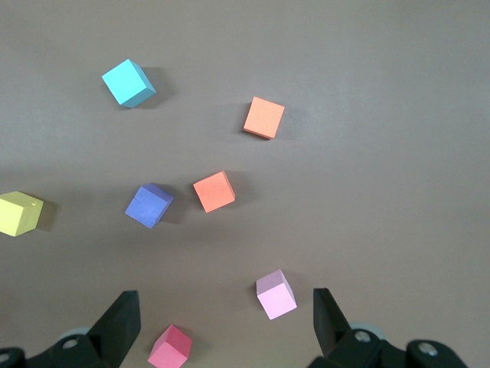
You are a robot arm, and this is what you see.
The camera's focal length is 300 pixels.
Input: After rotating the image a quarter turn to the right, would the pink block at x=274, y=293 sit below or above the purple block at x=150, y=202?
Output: below
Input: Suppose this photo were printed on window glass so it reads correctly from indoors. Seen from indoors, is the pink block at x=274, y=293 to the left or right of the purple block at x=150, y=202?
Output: right
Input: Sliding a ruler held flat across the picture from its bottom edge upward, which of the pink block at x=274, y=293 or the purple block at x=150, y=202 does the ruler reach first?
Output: the pink block
